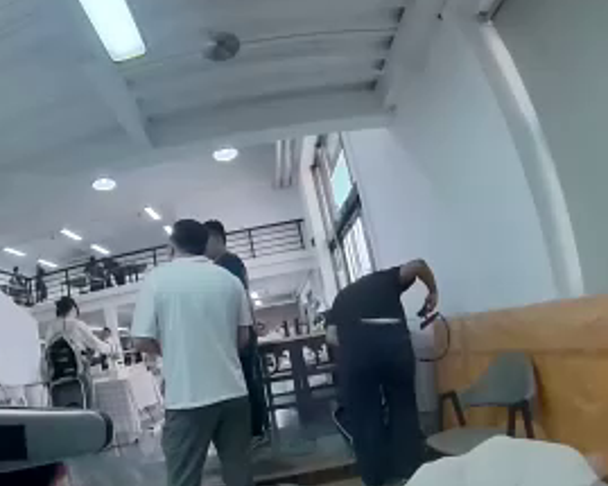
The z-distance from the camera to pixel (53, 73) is 6 ft.
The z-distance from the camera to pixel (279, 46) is 7 ft.
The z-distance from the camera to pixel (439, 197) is 8 ft.
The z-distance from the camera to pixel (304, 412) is 9 ft.
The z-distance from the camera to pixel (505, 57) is 6 ft.
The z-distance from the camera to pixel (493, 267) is 6 ft.
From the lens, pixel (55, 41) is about 5 ft away.
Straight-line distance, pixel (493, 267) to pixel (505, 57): 4 ft.
